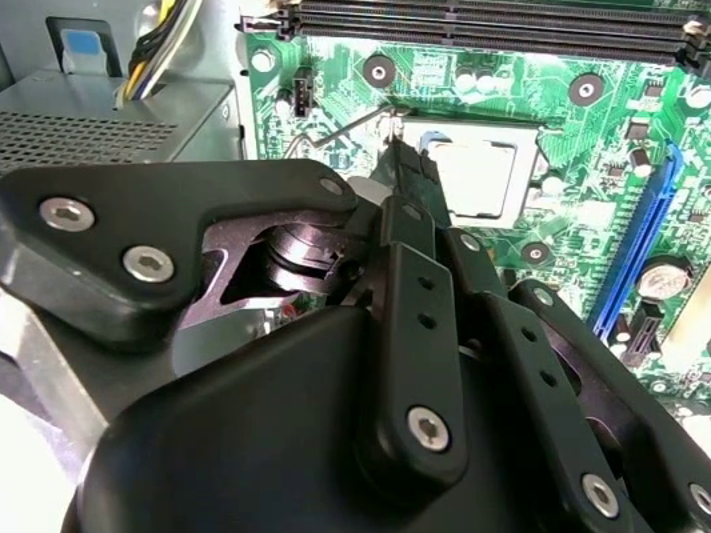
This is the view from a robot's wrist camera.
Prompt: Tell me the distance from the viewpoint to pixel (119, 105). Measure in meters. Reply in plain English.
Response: From where the picture was taken, pixel (119, 105) is about 0.198 m away.

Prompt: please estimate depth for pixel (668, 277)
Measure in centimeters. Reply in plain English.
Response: Pixel (668, 277) is at a depth of 22.9 cm.

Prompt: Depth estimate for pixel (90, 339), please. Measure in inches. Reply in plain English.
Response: Measured from the camera, pixel (90, 339) is 2.9 in away.

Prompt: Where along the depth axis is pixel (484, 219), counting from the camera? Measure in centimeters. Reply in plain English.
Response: The estimated depth of pixel (484, 219) from the camera is 22.3 cm.

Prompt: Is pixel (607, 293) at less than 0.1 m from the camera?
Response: No.

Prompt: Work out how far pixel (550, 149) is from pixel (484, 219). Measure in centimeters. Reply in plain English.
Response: Measured point to point, pixel (550, 149) and pixel (484, 219) are 3.8 cm apart.

